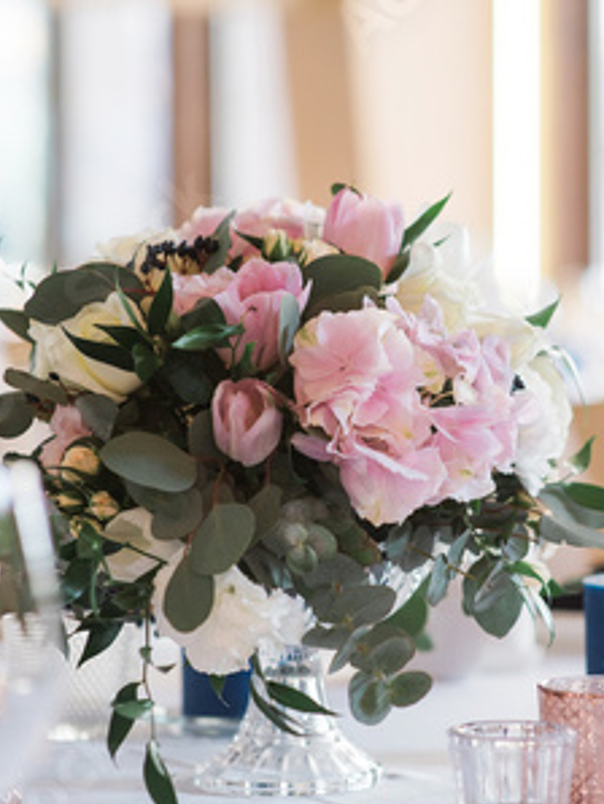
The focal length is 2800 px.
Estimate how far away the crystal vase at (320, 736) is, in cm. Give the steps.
Endpoints: (194, 773), (381, 772)
True size: about 10.7 cm
Apparent size = sqrt((381 - 194)^2 + (773 - 772)^2) = 187 px
Distance from the camera = focal length * true size / apparent size = 2800 * 10.7 / 187 = 160.2 cm
